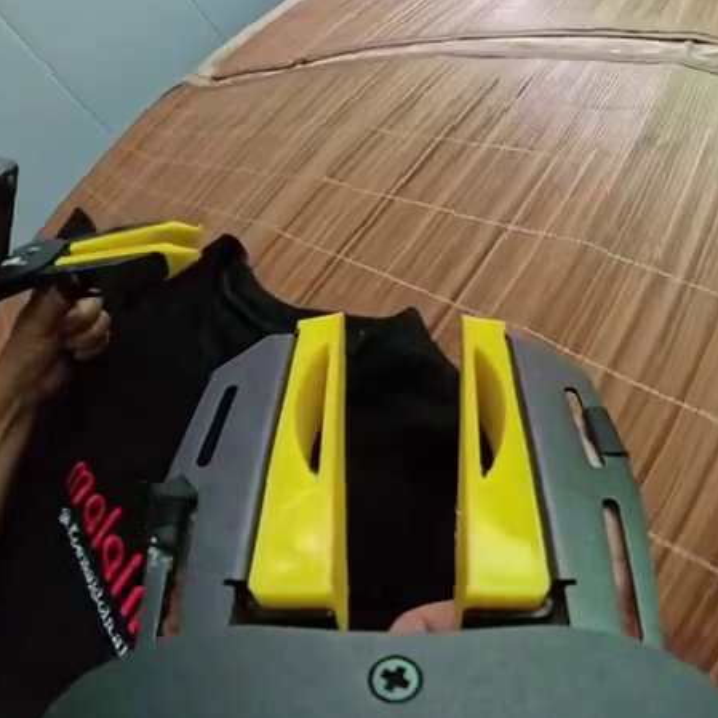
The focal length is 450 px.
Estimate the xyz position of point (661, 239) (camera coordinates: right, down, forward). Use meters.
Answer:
(0.174, -0.069, 0.217)

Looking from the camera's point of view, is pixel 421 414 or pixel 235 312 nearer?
pixel 421 414

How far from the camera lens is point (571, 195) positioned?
10.38 inches

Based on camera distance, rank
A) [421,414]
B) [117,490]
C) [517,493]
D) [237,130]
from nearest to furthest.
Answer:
[517,493]
[421,414]
[117,490]
[237,130]

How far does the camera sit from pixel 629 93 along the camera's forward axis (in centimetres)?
28.0

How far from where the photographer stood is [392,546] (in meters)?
0.206

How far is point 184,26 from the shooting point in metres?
1.452

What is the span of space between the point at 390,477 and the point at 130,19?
1.954 metres

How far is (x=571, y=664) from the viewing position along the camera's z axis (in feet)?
0.144

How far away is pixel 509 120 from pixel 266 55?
69.2cm

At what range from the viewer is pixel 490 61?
39.1cm

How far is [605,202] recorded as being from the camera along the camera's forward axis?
0.813ft

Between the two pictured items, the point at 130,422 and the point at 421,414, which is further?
the point at 130,422

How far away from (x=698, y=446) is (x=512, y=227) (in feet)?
0.578

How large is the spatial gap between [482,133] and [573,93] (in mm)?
88

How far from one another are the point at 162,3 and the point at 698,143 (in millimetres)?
1953

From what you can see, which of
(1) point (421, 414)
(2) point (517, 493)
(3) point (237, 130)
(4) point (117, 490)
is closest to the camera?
(2) point (517, 493)

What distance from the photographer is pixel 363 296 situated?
0.308 metres

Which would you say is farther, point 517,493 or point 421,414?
point 421,414

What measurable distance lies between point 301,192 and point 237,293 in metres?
0.130

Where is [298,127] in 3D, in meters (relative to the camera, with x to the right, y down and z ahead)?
(-0.078, -0.282, 0.505)

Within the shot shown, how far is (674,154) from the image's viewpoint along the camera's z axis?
0.776ft

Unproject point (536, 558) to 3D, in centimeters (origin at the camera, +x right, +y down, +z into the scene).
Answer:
(2.7, 3.2, 6.3)
